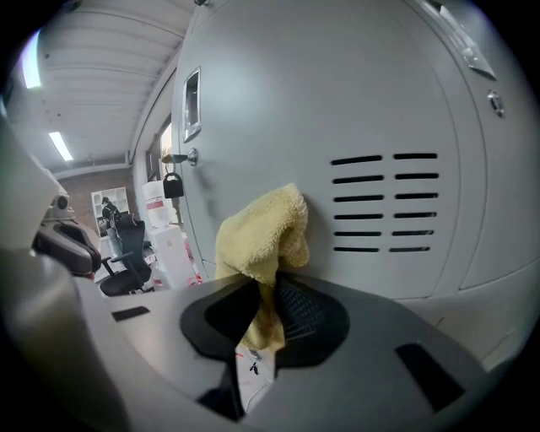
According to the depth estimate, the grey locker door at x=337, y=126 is 6.0 cm from the camera.
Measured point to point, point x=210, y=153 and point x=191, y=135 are 4.8 cm apart.
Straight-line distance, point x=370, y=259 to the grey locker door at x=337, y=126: 8.2 cm.
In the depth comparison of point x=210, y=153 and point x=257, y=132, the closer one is point x=257, y=132.
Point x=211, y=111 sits 10.3 cm from the camera.
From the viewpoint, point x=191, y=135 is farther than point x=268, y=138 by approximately 4.2 cm.
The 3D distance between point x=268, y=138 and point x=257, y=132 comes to 1.1 cm.
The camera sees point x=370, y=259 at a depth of 6.5 cm.
